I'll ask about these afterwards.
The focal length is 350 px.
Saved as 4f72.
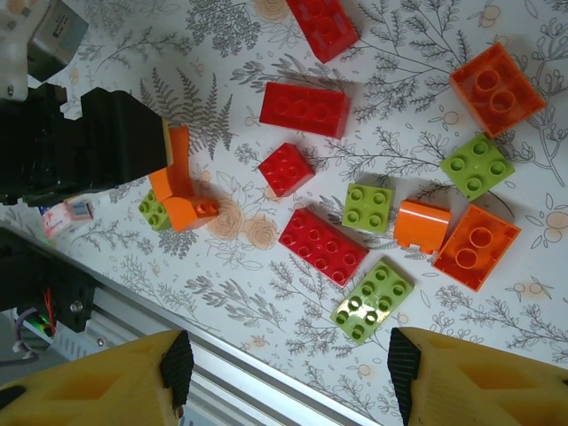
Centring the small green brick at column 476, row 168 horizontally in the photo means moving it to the left.
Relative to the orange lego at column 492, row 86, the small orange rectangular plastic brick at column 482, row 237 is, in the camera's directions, 0 cm to the left, 9 cm down and 1 cm forward.
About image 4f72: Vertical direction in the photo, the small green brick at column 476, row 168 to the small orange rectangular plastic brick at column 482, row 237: down.
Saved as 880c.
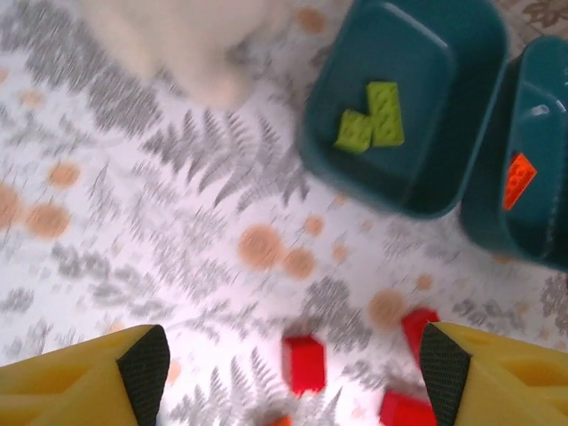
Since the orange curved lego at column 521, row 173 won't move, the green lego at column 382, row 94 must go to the right in the image to meet it.
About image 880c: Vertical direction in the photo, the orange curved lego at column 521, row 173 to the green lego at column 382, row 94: up.
